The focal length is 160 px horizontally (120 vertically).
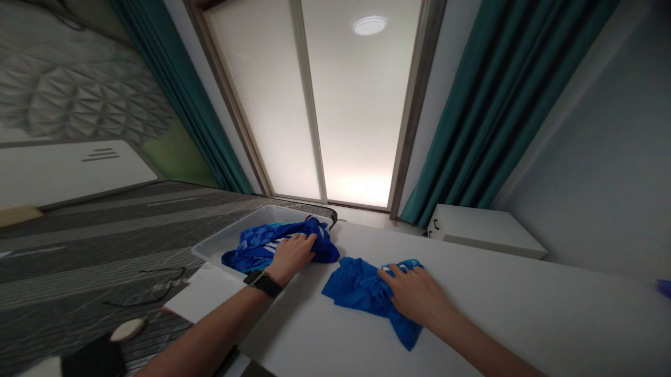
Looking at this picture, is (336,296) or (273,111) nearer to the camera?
(336,296)

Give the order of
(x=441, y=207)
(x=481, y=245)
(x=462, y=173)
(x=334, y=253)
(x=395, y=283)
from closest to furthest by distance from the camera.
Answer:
(x=395, y=283) < (x=334, y=253) < (x=481, y=245) < (x=462, y=173) < (x=441, y=207)

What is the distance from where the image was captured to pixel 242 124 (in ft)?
5.788

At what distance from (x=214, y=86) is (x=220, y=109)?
0.231 m

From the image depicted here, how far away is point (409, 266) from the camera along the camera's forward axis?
37.5 centimetres

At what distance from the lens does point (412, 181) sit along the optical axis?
1342mm

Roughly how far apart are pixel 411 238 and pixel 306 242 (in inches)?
13.30

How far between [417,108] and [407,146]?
31.7 cm

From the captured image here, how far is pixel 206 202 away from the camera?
1312 millimetres

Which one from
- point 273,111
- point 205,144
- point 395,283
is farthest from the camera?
point 205,144

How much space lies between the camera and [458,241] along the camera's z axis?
2.868 ft

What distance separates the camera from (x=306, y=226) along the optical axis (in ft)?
1.611

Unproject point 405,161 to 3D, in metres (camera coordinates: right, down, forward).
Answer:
(0.564, -0.312, 1.327)

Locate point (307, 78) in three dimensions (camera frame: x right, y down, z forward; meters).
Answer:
(-0.211, -1.159, 1.274)

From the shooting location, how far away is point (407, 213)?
1522 mm

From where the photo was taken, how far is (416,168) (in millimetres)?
1264

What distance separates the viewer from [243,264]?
0.453m

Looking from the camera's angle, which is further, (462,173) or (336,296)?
(462,173)

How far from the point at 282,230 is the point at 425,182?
116.4 cm

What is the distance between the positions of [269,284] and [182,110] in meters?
2.430

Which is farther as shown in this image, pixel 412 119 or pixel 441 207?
pixel 441 207

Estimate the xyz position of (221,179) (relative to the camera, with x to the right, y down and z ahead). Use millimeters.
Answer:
(-1555, -215, 2249)

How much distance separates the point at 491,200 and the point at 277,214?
1.416 m
